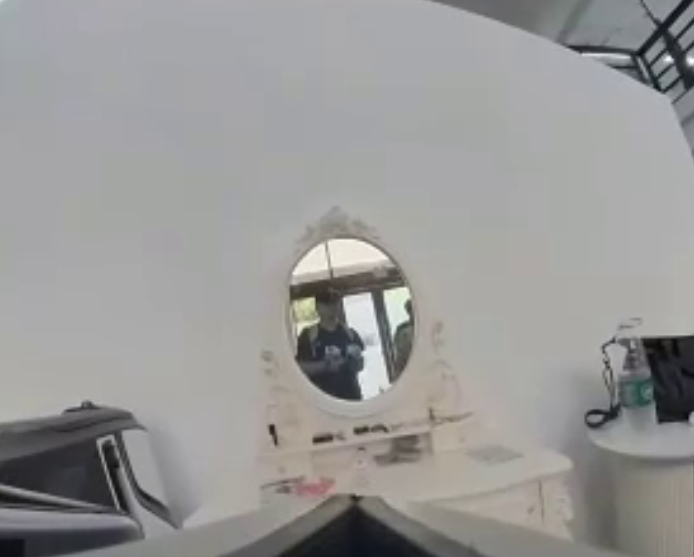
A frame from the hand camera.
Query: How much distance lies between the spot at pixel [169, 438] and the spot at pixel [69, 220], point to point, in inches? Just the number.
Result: 34.6
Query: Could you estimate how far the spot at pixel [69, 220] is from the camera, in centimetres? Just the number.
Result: 126.3
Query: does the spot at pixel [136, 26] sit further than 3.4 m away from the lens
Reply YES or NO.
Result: NO
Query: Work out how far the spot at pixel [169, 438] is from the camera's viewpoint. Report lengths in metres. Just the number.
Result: 1.168
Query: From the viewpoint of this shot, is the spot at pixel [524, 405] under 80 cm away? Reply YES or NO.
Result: NO
